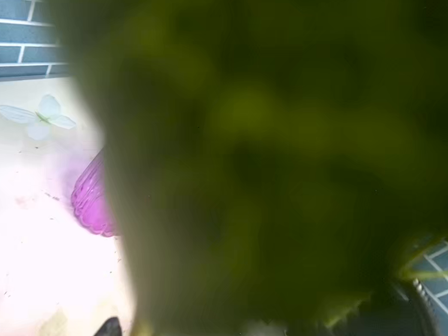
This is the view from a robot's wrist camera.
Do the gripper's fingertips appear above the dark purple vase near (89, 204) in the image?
No.
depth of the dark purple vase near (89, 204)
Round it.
Around 0.40m.
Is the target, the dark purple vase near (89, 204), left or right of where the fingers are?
Left.
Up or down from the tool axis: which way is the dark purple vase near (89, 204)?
Down.
